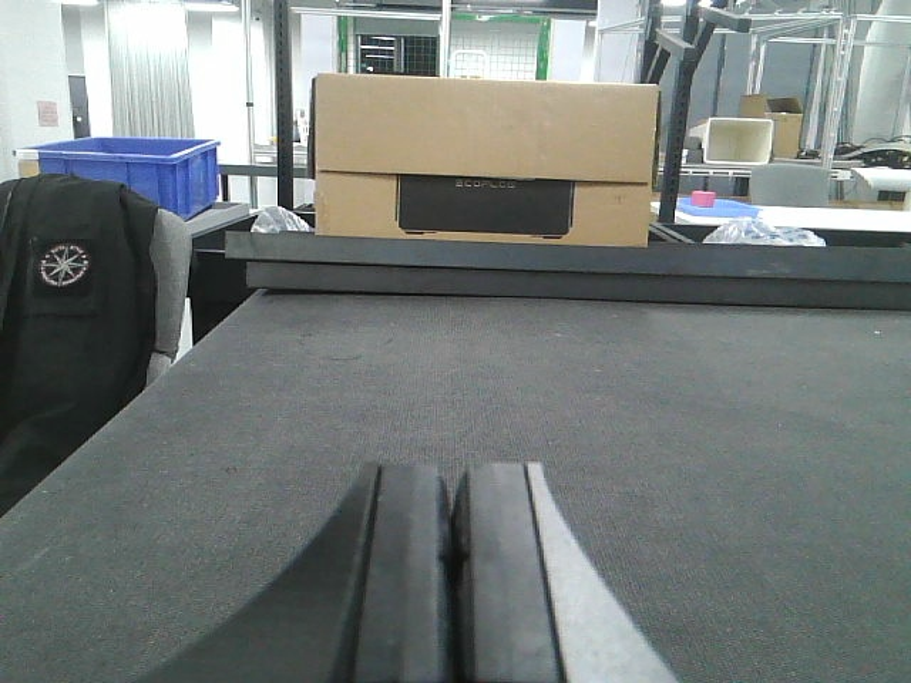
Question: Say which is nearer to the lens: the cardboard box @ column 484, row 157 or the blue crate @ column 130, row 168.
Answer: cardboard box

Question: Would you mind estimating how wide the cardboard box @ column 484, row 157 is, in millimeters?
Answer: 207

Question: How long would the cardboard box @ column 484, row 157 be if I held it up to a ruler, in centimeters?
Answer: 45.1

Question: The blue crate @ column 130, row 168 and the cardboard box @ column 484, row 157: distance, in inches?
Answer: 32.2

